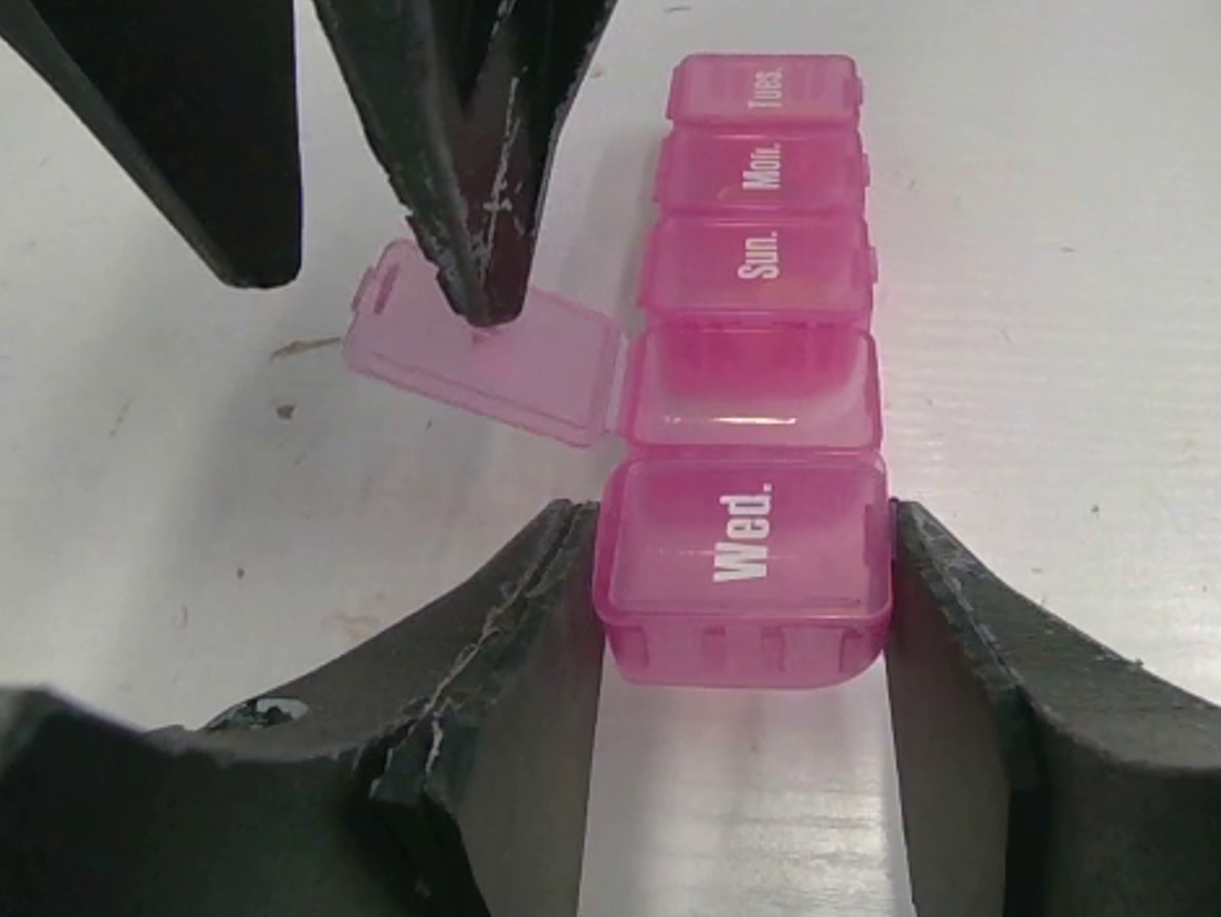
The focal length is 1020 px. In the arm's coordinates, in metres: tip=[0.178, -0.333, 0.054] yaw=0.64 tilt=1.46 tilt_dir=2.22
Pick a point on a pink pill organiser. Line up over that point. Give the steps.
Pink pill organiser: pixel (741, 539)
Spot straight below the gripper: (747, 528)
Error right in the image: about 0.001 m
Error up in the image: about -0.008 m
Image right, in the arm's axes = (cos(yaw), sin(yaw)) = (cos(0.64), sin(0.64)) = (0.802, 0.597)
Image up, in the arm's axes = (-sin(yaw), cos(yaw)) = (-0.597, 0.802)
Move = error right * image right + error up * image up = 0.001 * (0.802, 0.597) + (-0.008) * (-0.597, 0.802) = (0.006, -0.006) m
Goal = tip + move = (0.178, -0.333) + (0.006, -0.006) = (0.184, -0.339) m
Length of the move = sqrt(0.006^2 + (-0.006)^2) = 0.008 m
Lined up already (within 0.02 m)? 0.008 < 0.02, so yes
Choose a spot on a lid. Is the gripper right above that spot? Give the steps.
Lid: pixel (541, 370)
Spot straight below the gripper: (747, 528)
Error right in the image: about -0.029 m
Error up in the image: about 0.021 m
Image right, in the arm's axes = (cos(yaw), sin(yaw)) = (cos(0.64), sin(0.64)) = (0.802, 0.597)
Image up, in the arm's axes = (-sin(yaw), cos(yaw)) = (-0.597, 0.802)
Move = error right * image right + error up * image up = -0.029 * (0.802, 0.597) + 0.021 * (-0.597, 0.802) = (-0.036, 0.000) m
Goal = tip + move = (0.178, -0.333) + (-0.036, 0.000) = (0.142, -0.333) m
Length of the move = sqrt((-0.036)^2 + 0.000^2) = 0.036 m
Lined up (within 0.02 m)? 0.036 >= 0.02, so no
